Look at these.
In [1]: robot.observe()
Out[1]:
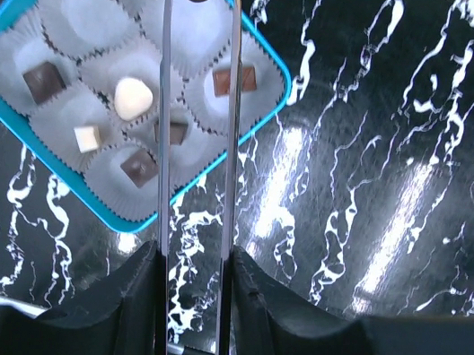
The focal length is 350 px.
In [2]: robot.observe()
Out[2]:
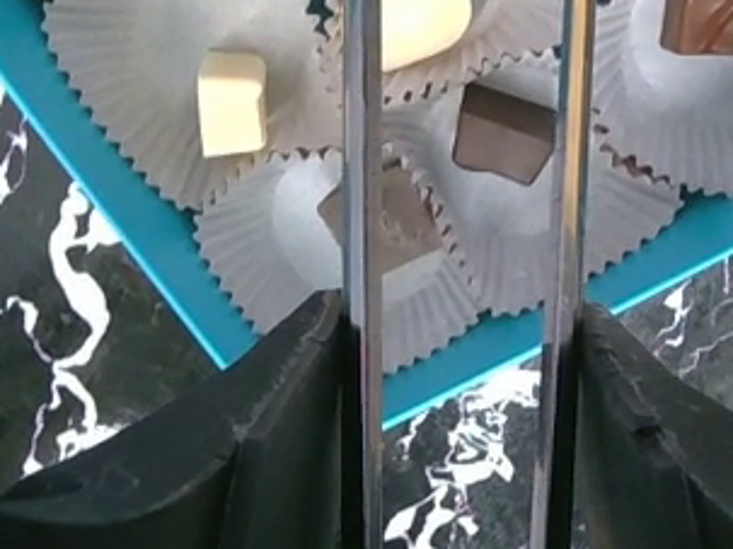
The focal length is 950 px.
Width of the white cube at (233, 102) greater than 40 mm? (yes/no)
no
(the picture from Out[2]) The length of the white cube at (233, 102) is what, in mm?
Probably 27 mm.
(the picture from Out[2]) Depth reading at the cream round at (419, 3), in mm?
Roughly 232 mm.
